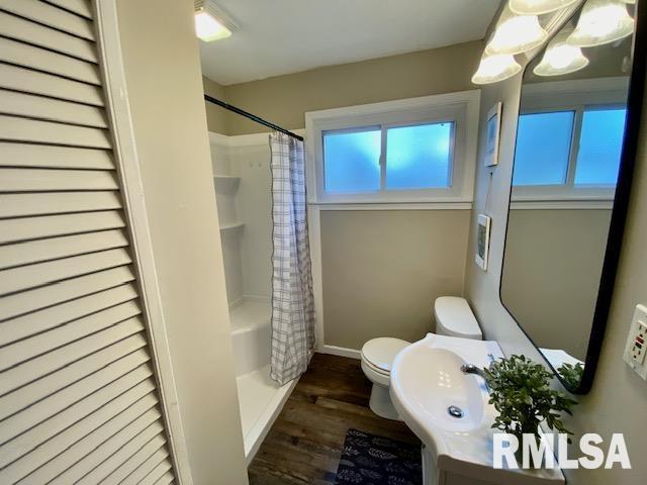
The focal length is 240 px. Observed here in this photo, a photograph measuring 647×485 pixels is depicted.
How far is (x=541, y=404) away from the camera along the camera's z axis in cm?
66

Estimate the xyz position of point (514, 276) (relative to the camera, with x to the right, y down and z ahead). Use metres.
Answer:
(0.81, 0.14, 1.03)

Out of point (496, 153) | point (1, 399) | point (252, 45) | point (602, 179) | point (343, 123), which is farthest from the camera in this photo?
point (343, 123)

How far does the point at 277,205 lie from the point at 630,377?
1.70 m

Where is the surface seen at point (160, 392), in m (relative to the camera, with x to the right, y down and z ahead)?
(-0.44, 0.40, 0.65)

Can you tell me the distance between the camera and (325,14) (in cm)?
138

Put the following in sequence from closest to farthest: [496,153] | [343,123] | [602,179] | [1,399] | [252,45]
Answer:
1. [1,399]
2. [602,179]
3. [496,153]
4. [252,45]
5. [343,123]

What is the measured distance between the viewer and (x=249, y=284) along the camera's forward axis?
2.62 m

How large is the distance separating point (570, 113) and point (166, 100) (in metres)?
1.19

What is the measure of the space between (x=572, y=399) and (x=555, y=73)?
3.35ft

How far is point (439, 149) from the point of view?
188 cm

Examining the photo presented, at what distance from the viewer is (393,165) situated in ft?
6.54

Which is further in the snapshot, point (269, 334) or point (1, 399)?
point (269, 334)

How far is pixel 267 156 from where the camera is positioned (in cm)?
228

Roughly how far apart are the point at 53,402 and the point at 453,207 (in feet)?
6.81

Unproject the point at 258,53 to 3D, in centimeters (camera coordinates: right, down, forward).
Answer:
(-47, -135, 173)

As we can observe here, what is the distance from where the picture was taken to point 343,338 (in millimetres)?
2307

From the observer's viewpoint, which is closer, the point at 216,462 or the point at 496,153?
the point at 216,462

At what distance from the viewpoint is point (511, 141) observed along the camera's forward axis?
1104mm

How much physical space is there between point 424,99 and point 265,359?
8.19ft

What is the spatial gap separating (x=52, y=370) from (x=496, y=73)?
170 centimetres

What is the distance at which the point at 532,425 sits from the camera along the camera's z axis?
66 cm

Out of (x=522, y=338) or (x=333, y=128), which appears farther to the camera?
(x=333, y=128)
